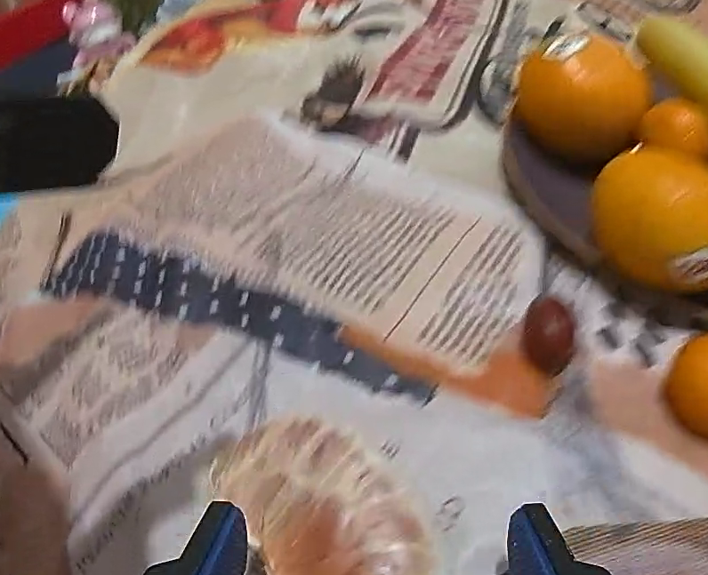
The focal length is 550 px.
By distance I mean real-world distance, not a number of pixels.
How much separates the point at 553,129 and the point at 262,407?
17.4cm

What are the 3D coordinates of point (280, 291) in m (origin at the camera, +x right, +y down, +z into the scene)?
(-0.027, 0.001, 0.204)

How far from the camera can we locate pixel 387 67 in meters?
0.309

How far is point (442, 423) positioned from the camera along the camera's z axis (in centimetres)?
16.1

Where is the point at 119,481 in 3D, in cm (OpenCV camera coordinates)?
(-7.2, 5.6, 14.8)

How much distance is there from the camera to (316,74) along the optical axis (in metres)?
0.330

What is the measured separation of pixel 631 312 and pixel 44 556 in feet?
0.715

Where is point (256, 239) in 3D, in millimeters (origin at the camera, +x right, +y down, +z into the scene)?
(-40, -21, 227)

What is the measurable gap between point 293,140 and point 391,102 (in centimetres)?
5.6

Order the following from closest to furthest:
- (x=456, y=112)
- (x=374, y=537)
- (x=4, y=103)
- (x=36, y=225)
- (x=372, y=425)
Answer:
(x=4, y=103) → (x=374, y=537) → (x=372, y=425) → (x=456, y=112) → (x=36, y=225)

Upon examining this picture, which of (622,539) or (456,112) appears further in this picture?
(456,112)

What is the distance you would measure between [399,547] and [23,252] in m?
0.291

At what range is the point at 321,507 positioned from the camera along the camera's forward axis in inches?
5.00

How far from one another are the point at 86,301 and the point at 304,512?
0.456 ft

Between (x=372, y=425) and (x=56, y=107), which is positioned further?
(x=372, y=425)

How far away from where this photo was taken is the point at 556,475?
0.143 m

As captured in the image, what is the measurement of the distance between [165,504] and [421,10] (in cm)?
40.6

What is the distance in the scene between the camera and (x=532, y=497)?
13.9 cm

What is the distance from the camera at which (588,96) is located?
215 millimetres

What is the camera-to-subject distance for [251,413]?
0.168 m

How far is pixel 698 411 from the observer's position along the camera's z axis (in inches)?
5.65

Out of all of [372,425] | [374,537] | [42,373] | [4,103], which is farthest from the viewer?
[42,373]

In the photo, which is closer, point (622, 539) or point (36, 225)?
point (622, 539)
